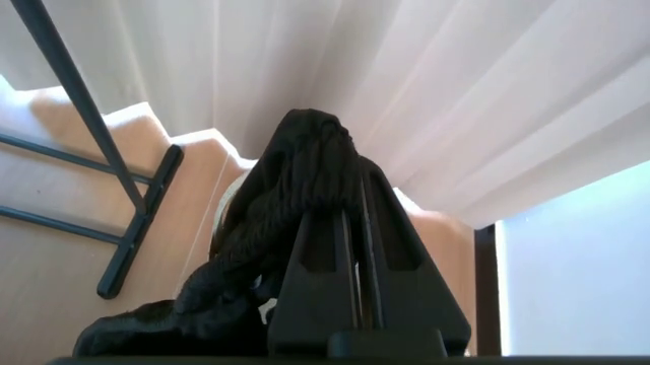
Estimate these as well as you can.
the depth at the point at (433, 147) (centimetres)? Roughly 78.4 cm from the viewpoint.
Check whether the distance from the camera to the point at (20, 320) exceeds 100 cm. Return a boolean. False
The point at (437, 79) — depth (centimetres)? The camera is 60.8 cm from the point at (437, 79).
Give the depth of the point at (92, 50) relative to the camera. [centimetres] The point at (92, 50) sits about 71.5 cm away.
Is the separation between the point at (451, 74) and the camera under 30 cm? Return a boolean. False
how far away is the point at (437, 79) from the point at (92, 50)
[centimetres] Approximately 73.0 cm.
